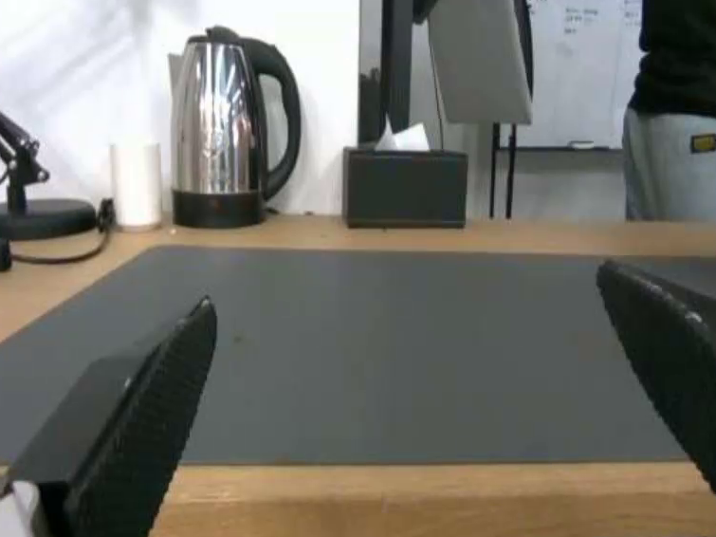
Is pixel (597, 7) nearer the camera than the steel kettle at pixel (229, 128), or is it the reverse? Closer: the steel kettle at pixel (229, 128)
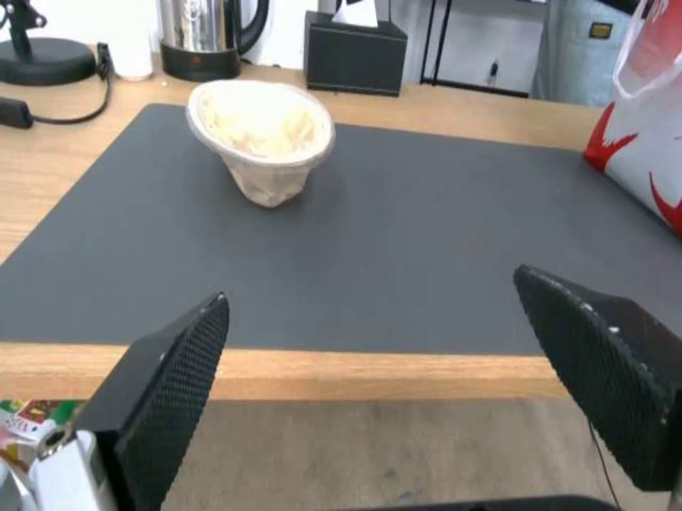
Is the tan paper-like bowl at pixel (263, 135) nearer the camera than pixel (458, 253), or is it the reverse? Closer: pixel (458, 253)
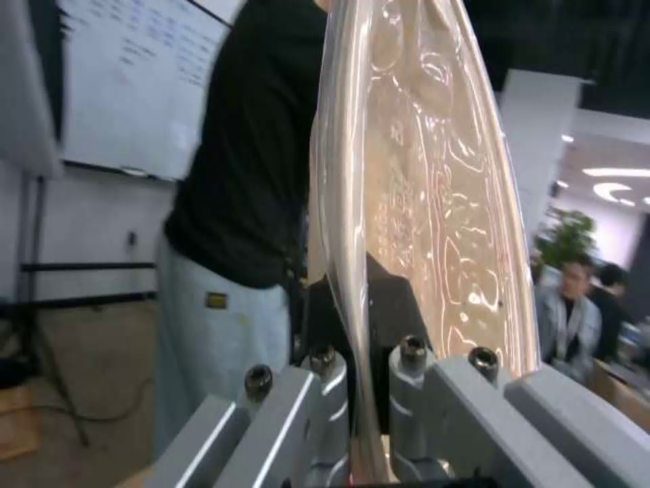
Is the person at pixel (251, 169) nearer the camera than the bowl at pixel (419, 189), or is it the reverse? Closer: the bowl
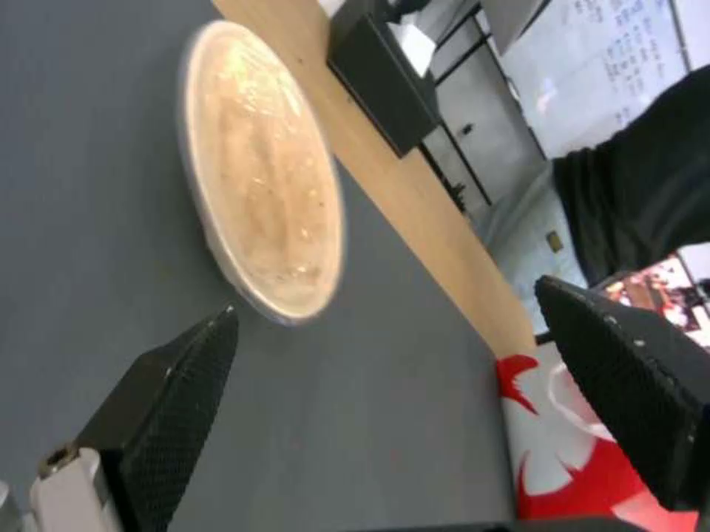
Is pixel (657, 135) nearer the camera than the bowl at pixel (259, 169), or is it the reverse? Closer: the bowl at pixel (259, 169)
